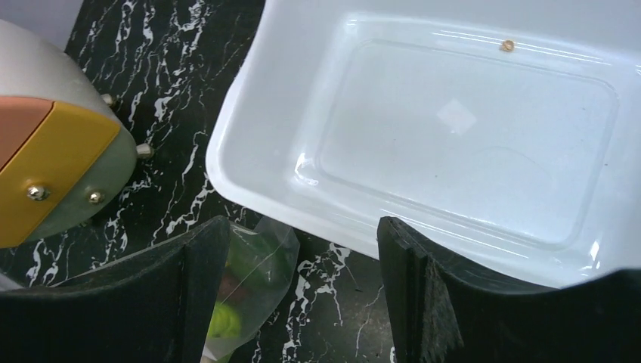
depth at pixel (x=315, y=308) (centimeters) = 41.3
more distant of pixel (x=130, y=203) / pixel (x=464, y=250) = pixel (x=130, y=203)
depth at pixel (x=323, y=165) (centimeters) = 43.3
